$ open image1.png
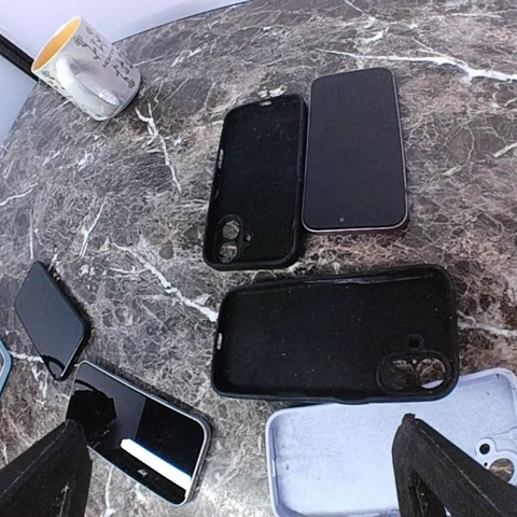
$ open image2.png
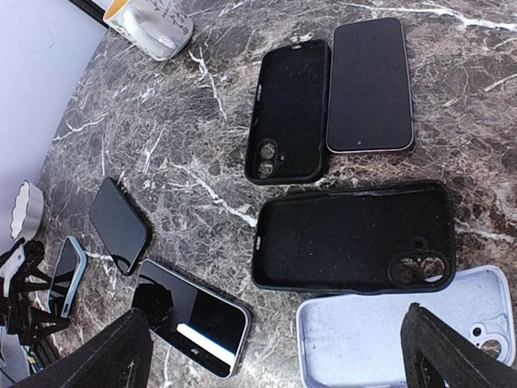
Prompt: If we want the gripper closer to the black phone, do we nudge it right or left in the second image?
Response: left

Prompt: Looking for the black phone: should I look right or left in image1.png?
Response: left

